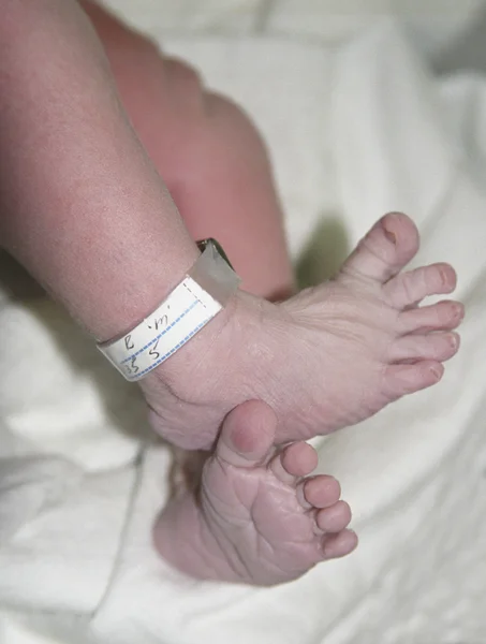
Q: I need the width of the white plastic wristband. (in mm)
A: Just about 10mm.
Q: Along the viewing direction, how far away is the white plastic wristband in mm?
A: It's roughly 249mm from the lens.
